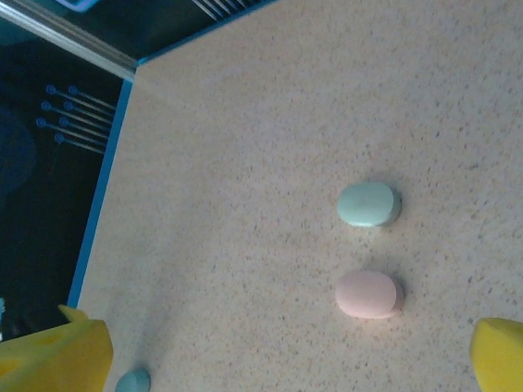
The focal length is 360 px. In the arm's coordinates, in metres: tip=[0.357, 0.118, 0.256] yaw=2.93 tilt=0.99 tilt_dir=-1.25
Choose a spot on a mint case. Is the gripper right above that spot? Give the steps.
Mint case: pixel (367, 204)
Where the gripper would land: (486, 332)
Error right in the picture ≈ -0.078 m
Error up in the picture ≈ 0.114 m
Picture right, in the arm's axes = (cos(yaw), sin(yaw)) = (cos(2.93), sin(2.93)) = (-0.978, 0.210)
Picture up, in the arm's axes = (-sin(yaw), cos(yaw)) = (-0.210, -0.978)
Move = error right · picture right + error up · picture up = -0.078 · (-0.978, 0.210) + 0.114 · (-0.210, -0.978) = (0.052, -0.128) m
Goal = tip + move = (0.357, 0.118) + (0.052, -0.128) = (0.409, -0.010) m
Distance to move = √(0.052² + (-0.128)²) = 0.138 m
Lined up (within 0.02 m)? 0.138 ≥ 0.02, so no
